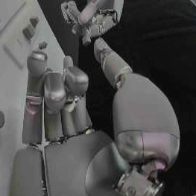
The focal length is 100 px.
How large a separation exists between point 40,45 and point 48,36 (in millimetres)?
70

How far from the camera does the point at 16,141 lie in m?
0.12

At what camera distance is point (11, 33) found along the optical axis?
0.397 ft

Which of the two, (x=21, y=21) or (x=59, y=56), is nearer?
(x=21, y=21)

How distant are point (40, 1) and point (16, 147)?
296 mm

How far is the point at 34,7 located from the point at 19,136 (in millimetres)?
244

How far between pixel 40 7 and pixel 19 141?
27.1 cm

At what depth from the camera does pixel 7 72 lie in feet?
0.40

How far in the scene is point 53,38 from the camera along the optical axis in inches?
10.88

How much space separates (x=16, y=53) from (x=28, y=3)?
0.12 m

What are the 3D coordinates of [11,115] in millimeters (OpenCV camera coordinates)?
(-135, 29, 123)

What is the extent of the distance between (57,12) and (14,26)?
242 mm

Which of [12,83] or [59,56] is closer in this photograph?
[12,83]

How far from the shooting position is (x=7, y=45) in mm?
114

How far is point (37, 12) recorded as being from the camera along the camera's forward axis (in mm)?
191

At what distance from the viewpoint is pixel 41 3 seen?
205 mm

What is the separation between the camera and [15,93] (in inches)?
5.49

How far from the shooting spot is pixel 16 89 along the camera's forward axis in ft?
0.47

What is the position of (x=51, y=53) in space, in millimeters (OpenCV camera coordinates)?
(-139, -101, 264)

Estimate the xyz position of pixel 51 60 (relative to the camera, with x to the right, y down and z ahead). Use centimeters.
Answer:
(-13.6, -8.4, 25.8)
